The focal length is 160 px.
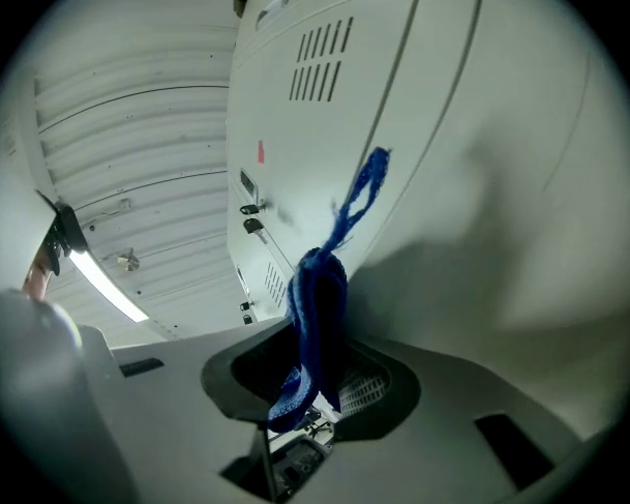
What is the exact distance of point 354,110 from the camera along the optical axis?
0.231ft

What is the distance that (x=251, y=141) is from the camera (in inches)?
7.97

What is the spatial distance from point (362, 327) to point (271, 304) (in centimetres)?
22.5

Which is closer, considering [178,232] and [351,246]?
[351,246]

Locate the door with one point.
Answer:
(483, 193)

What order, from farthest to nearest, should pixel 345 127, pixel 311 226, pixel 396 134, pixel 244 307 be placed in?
pixel 244 307
pixel 311 226
pixel 345 127
pixel 396 134

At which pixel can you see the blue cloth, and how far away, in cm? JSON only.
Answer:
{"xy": [315, 321], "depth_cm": 8.4}

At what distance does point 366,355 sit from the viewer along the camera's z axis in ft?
0.21

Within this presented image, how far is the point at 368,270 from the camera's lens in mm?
101

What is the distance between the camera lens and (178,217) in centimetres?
118.1

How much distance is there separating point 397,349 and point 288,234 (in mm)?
154

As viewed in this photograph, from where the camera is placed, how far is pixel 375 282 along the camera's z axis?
0.10 metres

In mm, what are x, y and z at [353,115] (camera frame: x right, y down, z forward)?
(23, -80, 73)

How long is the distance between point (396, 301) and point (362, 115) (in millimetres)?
112

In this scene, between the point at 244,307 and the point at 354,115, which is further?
the point at 244,307

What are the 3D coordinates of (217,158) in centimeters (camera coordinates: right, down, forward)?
(-82.9, -78.4, 108.0)

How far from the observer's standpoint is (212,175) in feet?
3.77

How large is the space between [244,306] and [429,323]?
423 mm

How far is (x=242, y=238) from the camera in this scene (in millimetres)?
376
